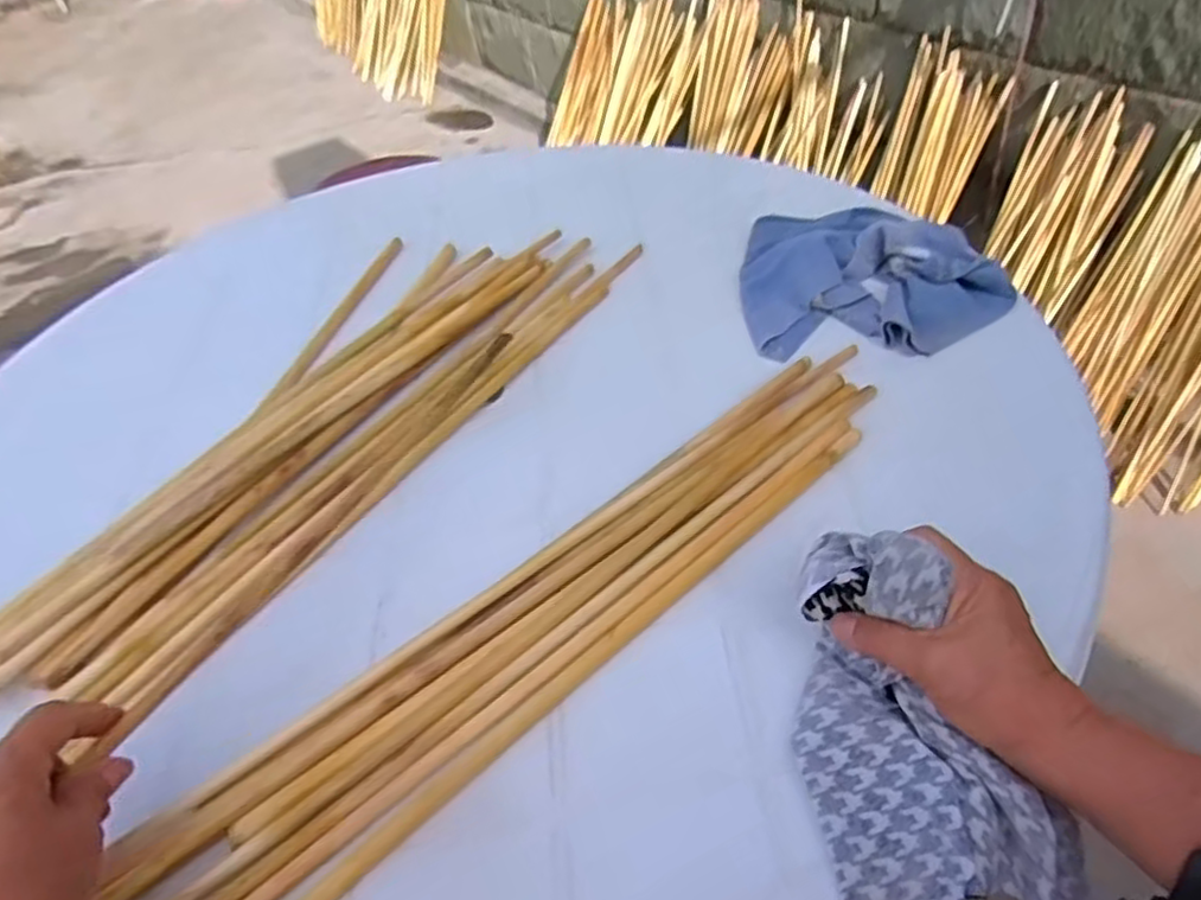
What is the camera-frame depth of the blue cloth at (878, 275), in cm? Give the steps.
Opposite edges: (739, 294), (1011, 283)
Physical span across the line of sight ~ 23.0 cm
Span in pixels = sqrt((1011 - 739)**2 + (294 - 283)**2) = 272 px
Focal length ~ 800 px
Depth = focal length * physical span / span in pixels = 800 * 23.0 / 272 = 67.6 cm
